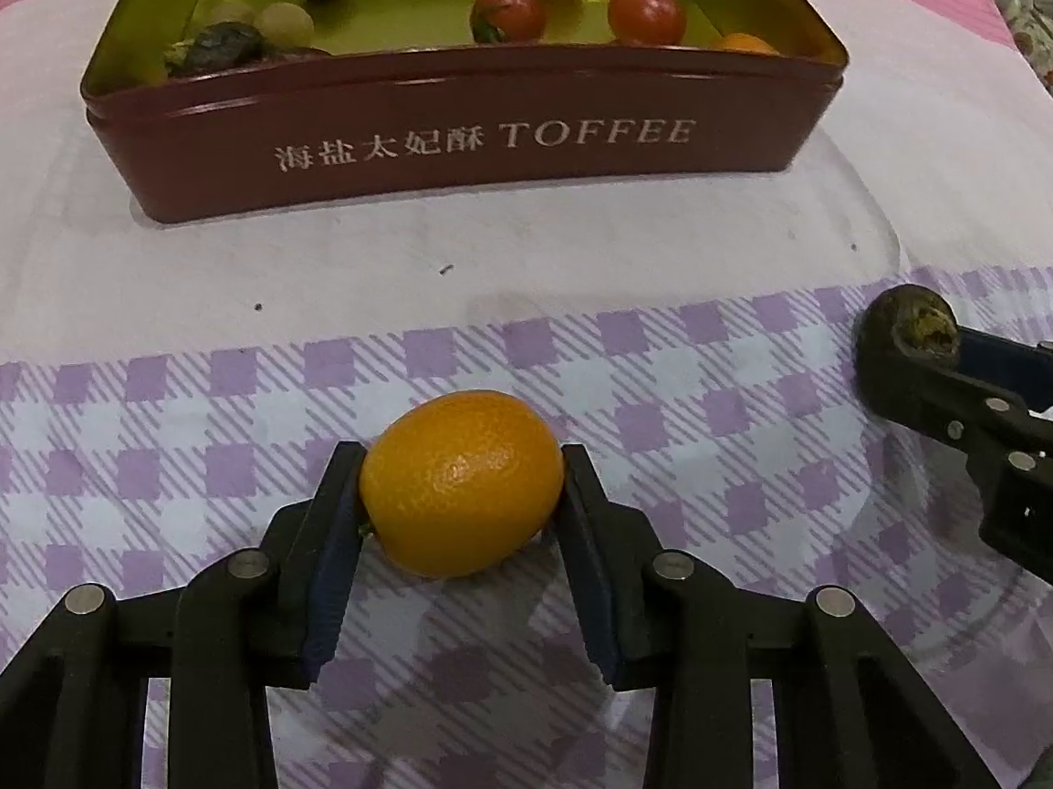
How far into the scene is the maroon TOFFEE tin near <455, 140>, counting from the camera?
14.8 cm.
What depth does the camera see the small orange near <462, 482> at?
9.7 cm.
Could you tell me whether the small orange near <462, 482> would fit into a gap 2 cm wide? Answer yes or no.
No.
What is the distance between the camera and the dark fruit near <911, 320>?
12.7 cm.
